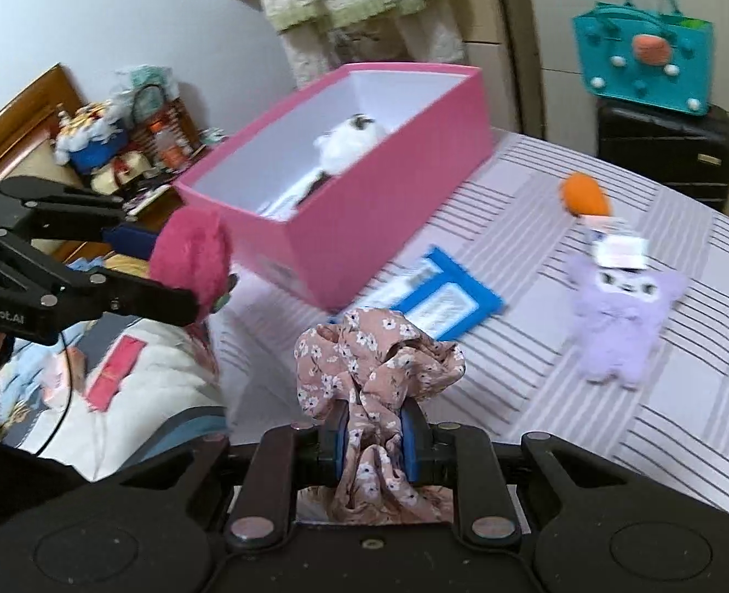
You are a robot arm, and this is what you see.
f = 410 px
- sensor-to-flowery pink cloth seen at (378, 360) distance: 5.7 inches.
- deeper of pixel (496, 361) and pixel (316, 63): Pixel (316, 63).
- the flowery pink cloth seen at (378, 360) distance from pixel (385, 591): 4.0 inches.
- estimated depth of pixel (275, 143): 17.7 inches.
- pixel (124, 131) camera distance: 40.4 inches.
